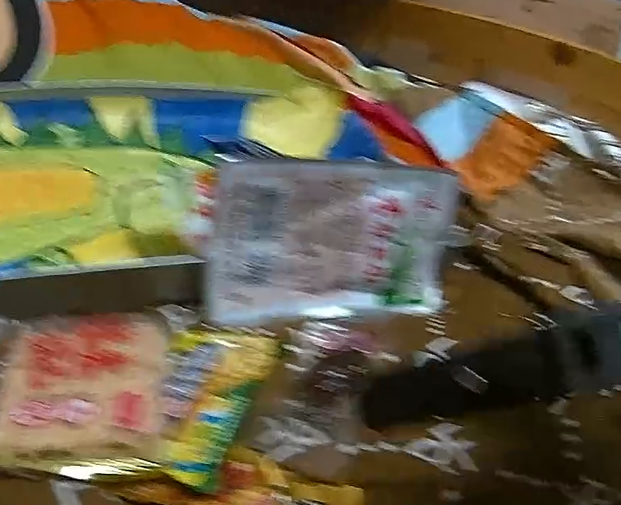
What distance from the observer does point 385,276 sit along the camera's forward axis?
1.207ft

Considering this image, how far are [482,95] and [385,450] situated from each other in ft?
1.465

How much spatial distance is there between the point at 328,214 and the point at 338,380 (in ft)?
0.319

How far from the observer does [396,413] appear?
16.6 centimetres

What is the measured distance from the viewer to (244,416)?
255 mm

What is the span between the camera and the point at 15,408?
21.1cm

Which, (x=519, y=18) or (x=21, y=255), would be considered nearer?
(x=21, y=255)

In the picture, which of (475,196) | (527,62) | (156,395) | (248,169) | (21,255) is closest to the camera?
(156,395)

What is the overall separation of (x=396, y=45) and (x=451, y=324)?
0.560m

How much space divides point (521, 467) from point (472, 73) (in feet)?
1.862

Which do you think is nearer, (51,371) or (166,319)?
(51,371)

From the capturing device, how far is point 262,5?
3.078ft

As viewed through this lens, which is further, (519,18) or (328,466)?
(519,18)

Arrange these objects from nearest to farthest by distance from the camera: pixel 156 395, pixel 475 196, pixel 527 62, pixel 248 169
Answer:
1. pixel 156 395
2. pixel 248 169
3. pixel 475 196
4. pixel 527 62

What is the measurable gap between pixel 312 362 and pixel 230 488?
0.326 ft

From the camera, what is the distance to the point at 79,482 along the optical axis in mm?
191

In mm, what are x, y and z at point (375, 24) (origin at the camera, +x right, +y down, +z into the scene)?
(96, -335, 815)

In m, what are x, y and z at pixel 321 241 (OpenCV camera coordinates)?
(0.006, -0.006, 0.341)

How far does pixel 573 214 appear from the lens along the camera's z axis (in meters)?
0.458

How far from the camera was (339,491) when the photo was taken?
0.726 feet

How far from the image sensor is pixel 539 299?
0.381m

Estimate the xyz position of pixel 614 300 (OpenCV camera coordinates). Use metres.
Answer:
(0.206, 0.023, 0.364)

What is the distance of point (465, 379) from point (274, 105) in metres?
0.447
